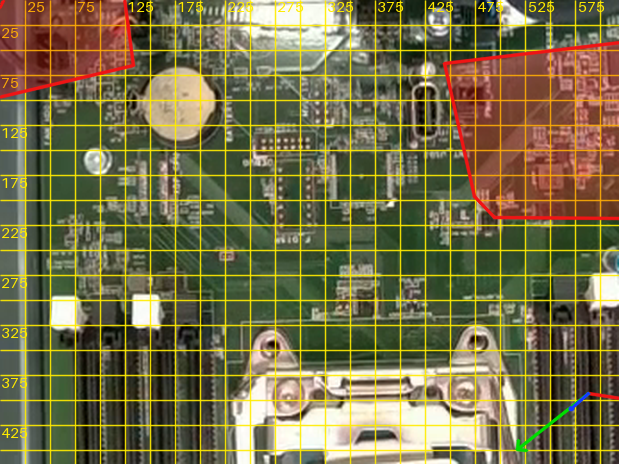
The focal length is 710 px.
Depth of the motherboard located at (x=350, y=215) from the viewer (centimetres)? 19.3 centimetres.
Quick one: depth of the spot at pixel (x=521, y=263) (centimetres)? Close to 19.2 centimetres.
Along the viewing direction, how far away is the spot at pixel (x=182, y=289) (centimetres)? Around 19.4 centimetres.
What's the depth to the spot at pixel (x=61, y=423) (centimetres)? The camera is 19.3 centimetres from the spot at pixel (x=61, y=423).
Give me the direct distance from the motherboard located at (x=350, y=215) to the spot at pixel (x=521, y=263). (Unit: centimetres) Looks like 4.9 centimetres.
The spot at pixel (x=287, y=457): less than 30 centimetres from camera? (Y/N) Y
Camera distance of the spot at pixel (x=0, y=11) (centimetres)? It's 18.1 centimetres away.
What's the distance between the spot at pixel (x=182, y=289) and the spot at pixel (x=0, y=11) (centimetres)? approx 8.6 centimetres
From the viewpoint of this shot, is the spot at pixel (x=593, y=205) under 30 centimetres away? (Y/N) Y
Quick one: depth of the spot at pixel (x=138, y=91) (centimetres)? Looks like 18.9 centimetres.
